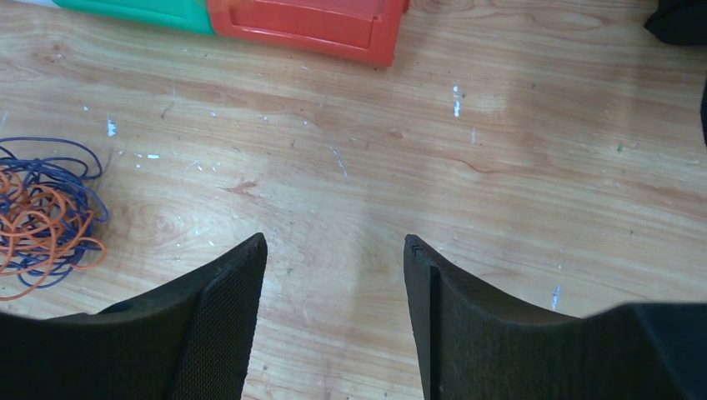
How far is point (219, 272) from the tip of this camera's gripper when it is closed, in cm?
5.7

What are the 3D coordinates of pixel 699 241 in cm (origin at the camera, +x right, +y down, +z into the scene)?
(21.2, 2.6, 21.6)

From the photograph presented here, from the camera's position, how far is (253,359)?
0.238 meters

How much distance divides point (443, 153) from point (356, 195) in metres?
0.065

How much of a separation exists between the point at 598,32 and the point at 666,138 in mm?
82

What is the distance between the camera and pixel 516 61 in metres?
0.240

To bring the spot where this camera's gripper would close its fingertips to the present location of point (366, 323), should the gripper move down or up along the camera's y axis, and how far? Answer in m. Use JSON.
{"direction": "down", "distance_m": 0.062}

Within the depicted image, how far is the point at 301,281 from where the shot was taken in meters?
0.240

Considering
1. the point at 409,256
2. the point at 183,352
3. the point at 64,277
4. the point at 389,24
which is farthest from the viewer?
the point at 64,277

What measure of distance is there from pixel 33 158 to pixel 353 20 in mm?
260

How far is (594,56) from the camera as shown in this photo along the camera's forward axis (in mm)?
234

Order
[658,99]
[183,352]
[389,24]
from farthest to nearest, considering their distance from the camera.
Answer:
[658,99], [389,24], [183,352]

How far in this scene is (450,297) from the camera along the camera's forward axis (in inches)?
3.34

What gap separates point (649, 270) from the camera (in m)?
0.217

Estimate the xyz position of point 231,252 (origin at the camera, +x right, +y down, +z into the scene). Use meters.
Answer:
(-0.040, 0.018, 0.122)

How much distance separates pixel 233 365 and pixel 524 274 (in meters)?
0.187

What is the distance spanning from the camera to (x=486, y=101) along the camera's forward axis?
239 millimetres

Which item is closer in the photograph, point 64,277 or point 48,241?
point 48,241

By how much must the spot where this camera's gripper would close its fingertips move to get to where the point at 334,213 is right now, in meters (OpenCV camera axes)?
(-0.004, -0.009, 0.093)

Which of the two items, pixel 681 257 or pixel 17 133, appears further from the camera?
pixel 17 133

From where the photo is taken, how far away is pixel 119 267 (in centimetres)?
25.5

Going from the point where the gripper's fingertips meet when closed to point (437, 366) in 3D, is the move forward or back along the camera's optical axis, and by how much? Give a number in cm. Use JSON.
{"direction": "back", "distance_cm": 5.3}

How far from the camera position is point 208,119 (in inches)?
10.23

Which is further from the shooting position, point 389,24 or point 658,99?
point 658,99

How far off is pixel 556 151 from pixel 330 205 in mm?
152

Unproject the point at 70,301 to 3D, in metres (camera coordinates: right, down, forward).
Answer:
(-0.202, 0.075, 0.257)
